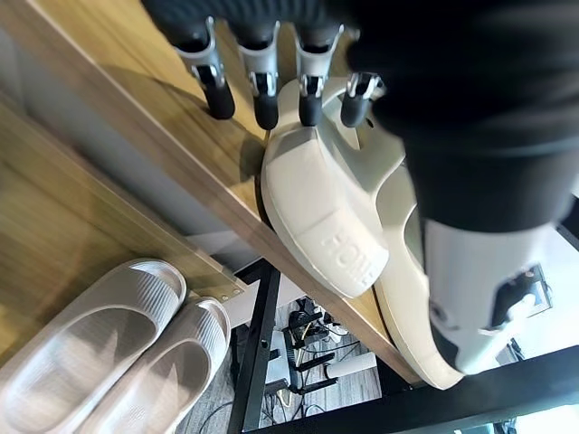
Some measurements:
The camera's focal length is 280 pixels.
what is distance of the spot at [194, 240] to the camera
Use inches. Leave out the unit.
20.3

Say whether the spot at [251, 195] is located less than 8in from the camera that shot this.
Yes

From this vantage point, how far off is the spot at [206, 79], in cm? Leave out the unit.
11.2

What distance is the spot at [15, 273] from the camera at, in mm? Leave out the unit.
361

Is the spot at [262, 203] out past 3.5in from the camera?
Yes

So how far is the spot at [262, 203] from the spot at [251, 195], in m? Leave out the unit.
0.008

